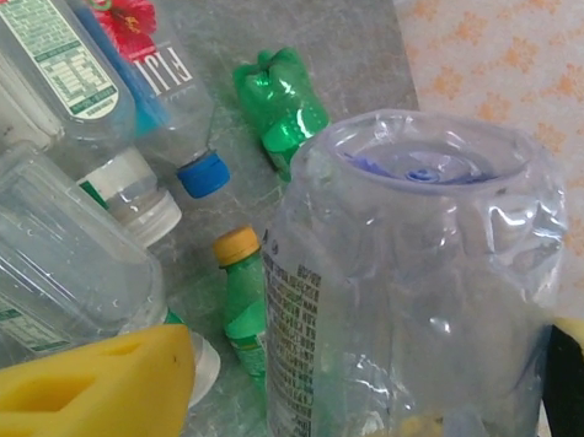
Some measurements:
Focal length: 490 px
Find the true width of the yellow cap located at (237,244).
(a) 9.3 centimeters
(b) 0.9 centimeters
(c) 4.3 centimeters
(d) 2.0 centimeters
(d) 2.0 centimeters
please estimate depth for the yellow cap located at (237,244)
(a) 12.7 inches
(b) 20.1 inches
(a) 12.7 inches
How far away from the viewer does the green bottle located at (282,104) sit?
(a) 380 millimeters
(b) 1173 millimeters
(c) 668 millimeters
(a) 380 millimeters
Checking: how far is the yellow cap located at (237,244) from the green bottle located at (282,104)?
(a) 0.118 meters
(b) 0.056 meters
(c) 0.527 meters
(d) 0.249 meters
(a) 0.118 meters
